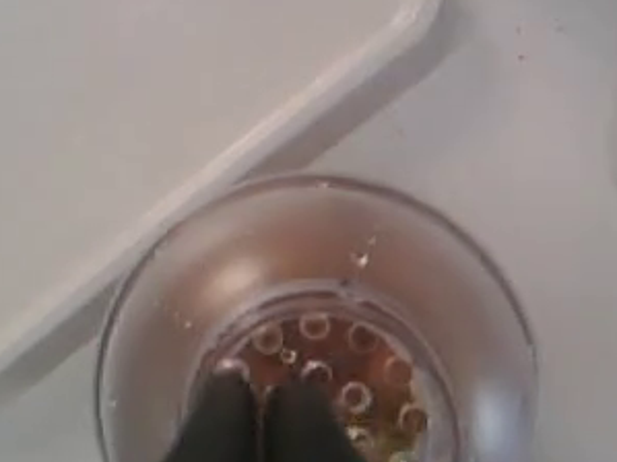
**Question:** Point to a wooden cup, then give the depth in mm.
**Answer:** Not in frame

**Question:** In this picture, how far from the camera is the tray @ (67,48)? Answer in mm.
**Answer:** 359 millimetres

